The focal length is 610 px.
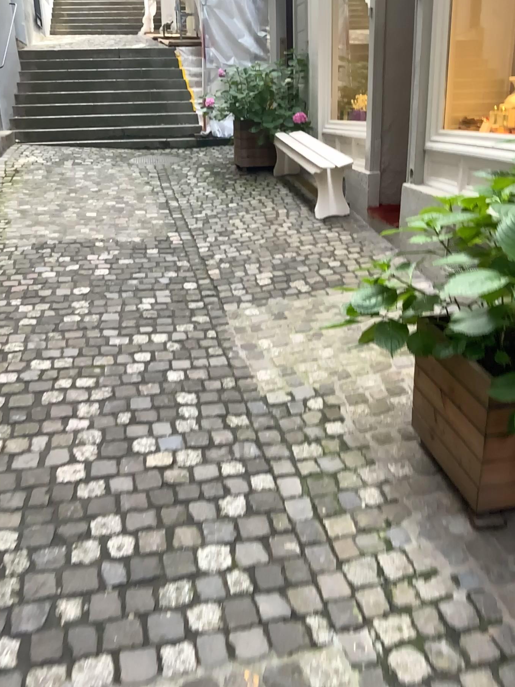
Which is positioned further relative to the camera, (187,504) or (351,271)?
(351,271)

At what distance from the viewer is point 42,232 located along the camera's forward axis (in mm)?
4663

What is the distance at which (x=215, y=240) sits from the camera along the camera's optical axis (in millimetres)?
4632

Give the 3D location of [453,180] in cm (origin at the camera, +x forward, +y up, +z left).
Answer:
(354, 95, -115)

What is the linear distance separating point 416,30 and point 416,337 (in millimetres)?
2540

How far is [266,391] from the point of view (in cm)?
278

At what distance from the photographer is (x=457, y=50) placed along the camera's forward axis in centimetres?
365

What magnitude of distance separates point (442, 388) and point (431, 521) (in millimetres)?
437

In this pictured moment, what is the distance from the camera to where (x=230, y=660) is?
1.61 m

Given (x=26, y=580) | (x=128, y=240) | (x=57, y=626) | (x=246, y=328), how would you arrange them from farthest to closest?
(x=128, y=240) > (x=246, y=328) > (x=26, y=580) > (x=57, y=626)

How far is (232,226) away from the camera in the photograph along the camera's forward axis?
4.96 m

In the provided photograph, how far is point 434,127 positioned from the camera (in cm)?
377

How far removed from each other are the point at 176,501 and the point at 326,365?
45.0 inches

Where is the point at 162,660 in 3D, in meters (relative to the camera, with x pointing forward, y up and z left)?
(1.59, -0.82, 0.25)

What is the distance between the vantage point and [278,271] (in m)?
4.04

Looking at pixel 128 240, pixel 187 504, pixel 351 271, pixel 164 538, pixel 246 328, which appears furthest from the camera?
pixel 128 240

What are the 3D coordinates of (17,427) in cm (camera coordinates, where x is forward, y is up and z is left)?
(246, -34, 97)

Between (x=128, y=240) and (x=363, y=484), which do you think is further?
(x=128, y=240)

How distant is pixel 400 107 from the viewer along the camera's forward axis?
3.91 m

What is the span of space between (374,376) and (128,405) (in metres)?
1.14

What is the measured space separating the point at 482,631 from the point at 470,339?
0.80 meters

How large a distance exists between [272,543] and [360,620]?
367 mm
